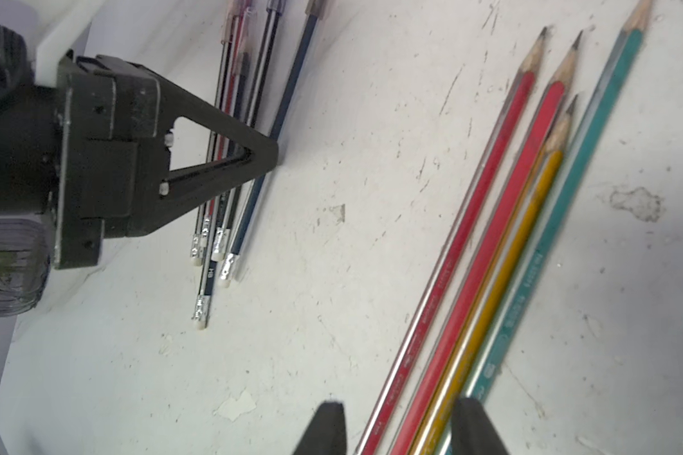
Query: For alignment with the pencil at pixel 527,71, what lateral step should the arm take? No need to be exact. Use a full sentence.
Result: The lateral shift required before the jaws line up with the pencil at pixel 527,71 is 2 inches right.
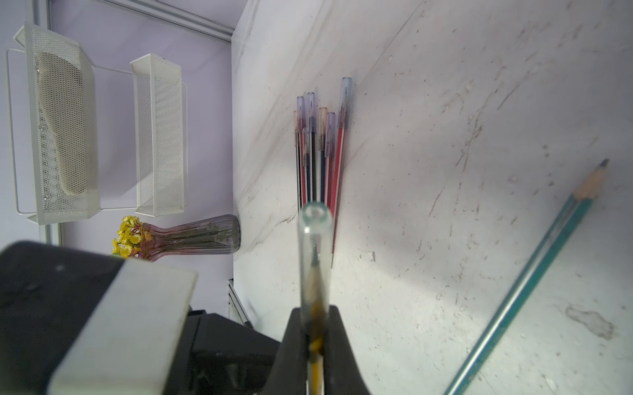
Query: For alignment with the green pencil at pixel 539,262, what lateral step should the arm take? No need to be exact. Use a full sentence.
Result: The lateral shift required before the jaws line up with the green pencil at pixel 539,262 is 4 inches right.
